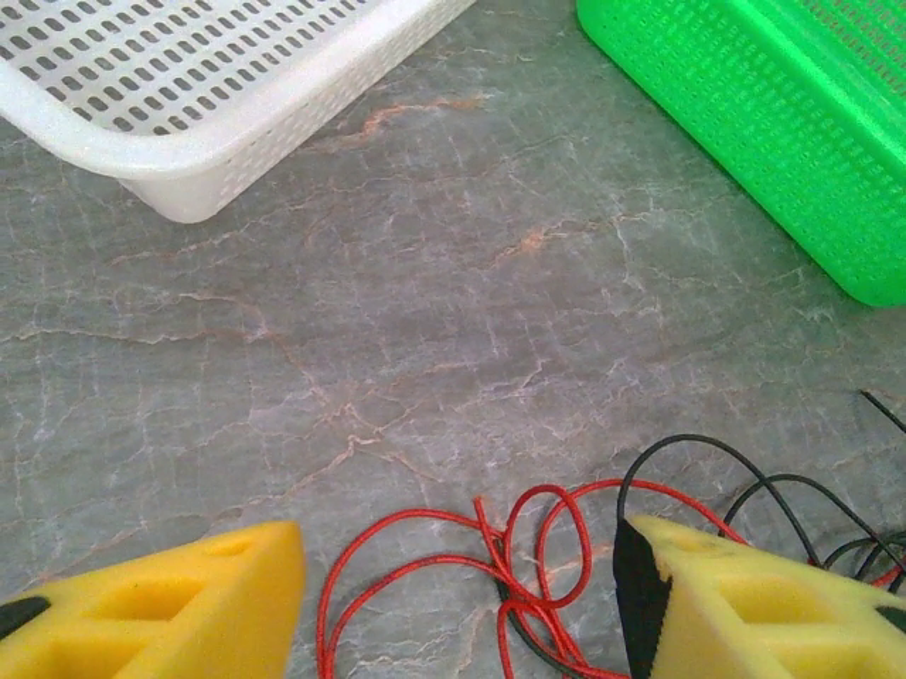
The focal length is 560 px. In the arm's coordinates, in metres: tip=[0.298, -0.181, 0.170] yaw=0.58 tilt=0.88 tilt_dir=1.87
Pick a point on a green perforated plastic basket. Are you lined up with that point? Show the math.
Green perforated plastic basket: pixel (787, 88)
Spot straight below the gripper: (339, 556)
Offset right in the picture ≈ 0.213 m
Offset up in the picture ≈ 0.234 m
Picture right, in the arm's axes = (cos(yaw), sin(yaw)) = (cos(0.58), sin(0.58)) = (0.836, 0.548)
Picture up, in the arm's axes = (-sin(yaw), cos(yaw)) = (-0.548, 0.836)
Move = offset right * picture right + offset up * picture up = 0.213 * (0.836, 0.548) + 0.234 * (-0.548, 0.836) = (0.050, 0.312) m
New position = tip + move = (0.298, -0.181) + (0.050, 0.312) = (0.348, 0.131) m
Distance to move = sqrt(0.050^2 + 0.312^2) = 0.316 m
Lined up (within 0.02 m)? 0.316 >= 0.02, so no
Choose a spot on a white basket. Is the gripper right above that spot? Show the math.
White basket: pixel (177, 99)
Spot straight below the gripper: (339, 556)
Offset right in the picture ≈ -0.098 m
Offset up in the picture ≈ 0.216 m
Picture right, in the arm's axes = (cos(yaw), sin(yaw)) = (cos(0.58), sin(0.58)) = (0.836, 0.548)
Picture up, in the arm's axes = (-sin(yaw), cos(yaw)) = (-0.548, 0.836)
Move = offset right * picture right + offset up * picture up = -0.098 * (0.836, 0.548) + 0.216 * (-0.548, 0.836) = (-0.200, 0.127) m
New position = tip + move = (0.298, -0.181) + (-0.200, 0.127) = (0.098, -0.054) m
Distance to move = sqrt((-0.200)^2 + 0.127^2) = 0.237 m
Lined up (within 0.02 m)? 0.237 >= 0.02, so no
